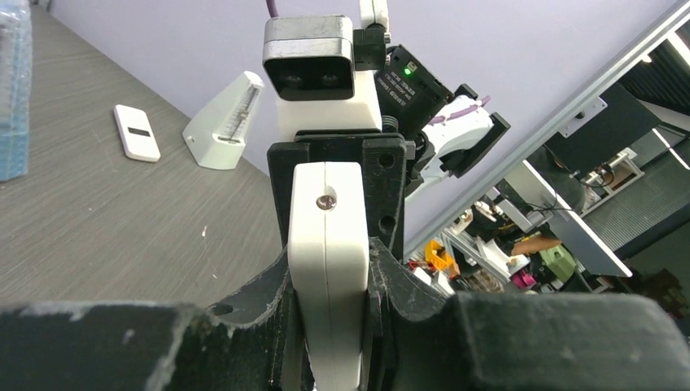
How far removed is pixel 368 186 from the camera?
0.181 metres

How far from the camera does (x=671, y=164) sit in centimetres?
434.4

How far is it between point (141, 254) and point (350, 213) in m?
0.498

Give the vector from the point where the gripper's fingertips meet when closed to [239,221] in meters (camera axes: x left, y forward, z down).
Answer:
(0.198, 0.521, 0.031)

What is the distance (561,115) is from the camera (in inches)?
29.46

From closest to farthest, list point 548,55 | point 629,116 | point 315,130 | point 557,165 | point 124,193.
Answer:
point 315,130 → point 124,193 → point 548,55 → point 629,116 → point 557,165

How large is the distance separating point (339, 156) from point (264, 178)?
0.668 meters

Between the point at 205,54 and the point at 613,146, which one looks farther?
the point at 613,146

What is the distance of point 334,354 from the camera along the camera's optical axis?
0.111 metres

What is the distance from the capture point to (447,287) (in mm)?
1041

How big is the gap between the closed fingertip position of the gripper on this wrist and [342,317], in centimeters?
5.5

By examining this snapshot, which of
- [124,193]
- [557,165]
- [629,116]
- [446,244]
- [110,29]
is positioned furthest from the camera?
[446,244]

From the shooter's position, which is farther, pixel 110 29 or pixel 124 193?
pixel 110 29

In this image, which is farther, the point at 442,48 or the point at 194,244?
the point at 442,48

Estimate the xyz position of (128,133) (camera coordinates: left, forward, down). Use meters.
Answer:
(0.381, 0.613, -0.111)

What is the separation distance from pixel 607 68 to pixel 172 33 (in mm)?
916

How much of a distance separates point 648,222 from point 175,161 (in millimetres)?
5290

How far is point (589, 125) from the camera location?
2.938 feet

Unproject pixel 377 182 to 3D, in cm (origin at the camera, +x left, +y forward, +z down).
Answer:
(-1.6, 18.0, -0.7)

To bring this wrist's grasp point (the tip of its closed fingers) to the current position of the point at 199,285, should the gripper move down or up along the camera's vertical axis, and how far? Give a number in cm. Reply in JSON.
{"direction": "down", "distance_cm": 11.3}

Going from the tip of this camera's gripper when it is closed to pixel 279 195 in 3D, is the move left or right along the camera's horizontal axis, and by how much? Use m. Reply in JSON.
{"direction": "left", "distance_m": 0.031}

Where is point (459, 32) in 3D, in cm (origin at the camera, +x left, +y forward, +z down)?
(-23.4, 71.4, -33.4)

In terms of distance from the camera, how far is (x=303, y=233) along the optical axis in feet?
0.274

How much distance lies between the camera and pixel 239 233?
649 millimetres

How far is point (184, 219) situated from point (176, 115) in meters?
0.309

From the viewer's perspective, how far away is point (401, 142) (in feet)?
0.594

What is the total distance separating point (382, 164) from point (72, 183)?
511mm
